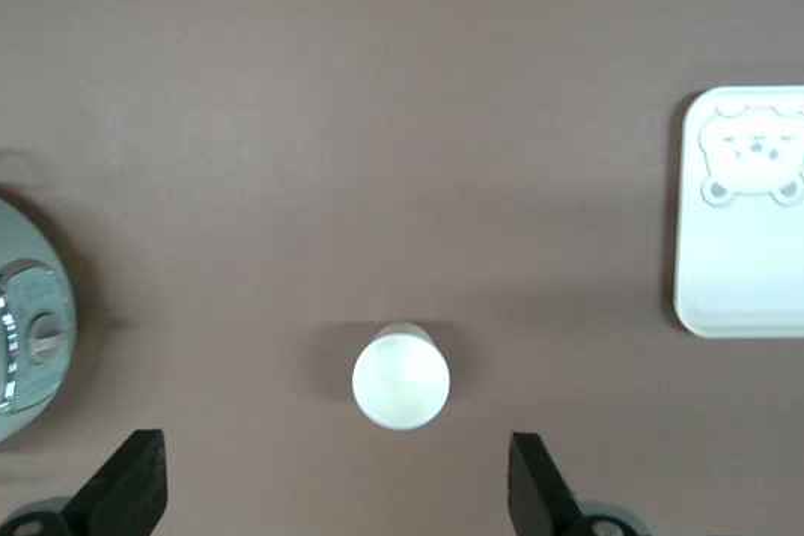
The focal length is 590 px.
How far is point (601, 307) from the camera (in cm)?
53.6
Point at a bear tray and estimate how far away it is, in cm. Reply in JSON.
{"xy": [770, 214], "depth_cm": 51.9}
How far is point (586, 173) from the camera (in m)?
0.522
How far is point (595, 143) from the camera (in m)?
0.519
